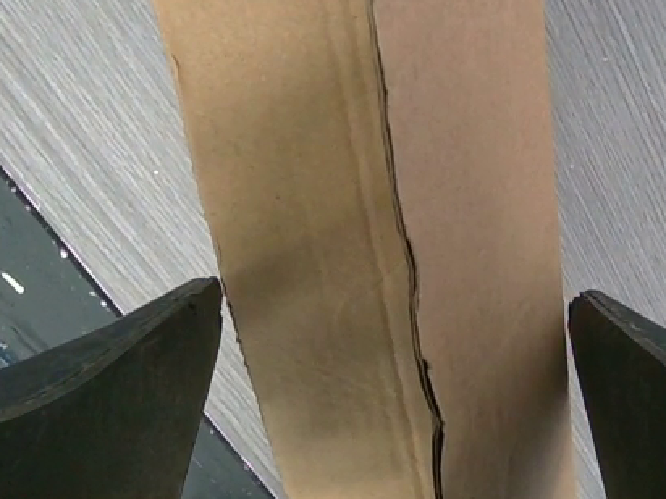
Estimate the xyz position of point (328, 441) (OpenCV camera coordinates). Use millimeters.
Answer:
(-1, 40, 135)

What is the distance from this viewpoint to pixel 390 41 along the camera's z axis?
9.7 cm

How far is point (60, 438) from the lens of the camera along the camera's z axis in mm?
87

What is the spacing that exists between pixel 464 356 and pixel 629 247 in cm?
24.2

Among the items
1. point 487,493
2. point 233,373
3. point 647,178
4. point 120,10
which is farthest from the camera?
point 233,373

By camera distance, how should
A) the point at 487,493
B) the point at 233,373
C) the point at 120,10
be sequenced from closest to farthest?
the point at 487,493
the point at 120,10
the point at 233,373

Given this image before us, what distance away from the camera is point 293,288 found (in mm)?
120

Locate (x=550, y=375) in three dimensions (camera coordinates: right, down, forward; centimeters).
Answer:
(4.7, 2.7, 13.4)

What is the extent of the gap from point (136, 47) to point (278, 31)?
0.677 feet

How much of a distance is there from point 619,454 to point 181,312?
0.087 metres

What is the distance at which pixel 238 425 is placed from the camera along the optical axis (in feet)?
1.175

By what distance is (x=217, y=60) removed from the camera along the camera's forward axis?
108 mm

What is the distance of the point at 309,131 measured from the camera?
10.5 centimetres

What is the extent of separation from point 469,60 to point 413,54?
14 millimetres

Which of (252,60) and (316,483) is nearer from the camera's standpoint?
(252,60)

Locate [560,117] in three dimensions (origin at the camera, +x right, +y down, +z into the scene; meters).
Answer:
(0.110, -0.064, 0.294)

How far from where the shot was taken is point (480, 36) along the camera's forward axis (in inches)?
4.27

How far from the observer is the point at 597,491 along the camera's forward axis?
379 mm

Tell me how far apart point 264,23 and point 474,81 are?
0.037 m

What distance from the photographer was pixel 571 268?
324 mm

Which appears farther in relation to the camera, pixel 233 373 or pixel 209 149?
pixel 233 373

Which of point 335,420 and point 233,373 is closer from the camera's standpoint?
point 335,420

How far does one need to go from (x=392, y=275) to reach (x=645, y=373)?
0.045m
